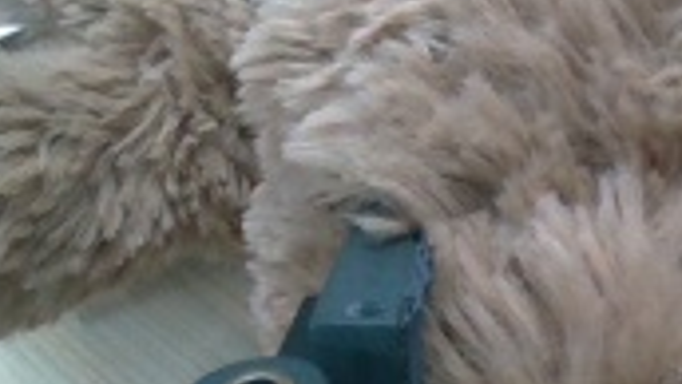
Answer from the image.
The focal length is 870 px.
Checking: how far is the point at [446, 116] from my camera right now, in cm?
Measured from the camera, the point at [446, 116] is 8.5cm away.
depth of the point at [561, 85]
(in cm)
The point at [561, 85] lies at roughly 8.2cm from the camera.
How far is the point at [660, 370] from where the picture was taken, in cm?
The camera is separated from the point at [660, 370] by 7.3cm.
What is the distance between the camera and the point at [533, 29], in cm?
The depth of the point at [533, 29] is 8.5cm.
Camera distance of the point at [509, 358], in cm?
The z-distance from the camera to the point at [509, 358] is 7.7cm.
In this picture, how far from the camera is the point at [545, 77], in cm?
The depth of the point at [545, 77] is 8.3cm.
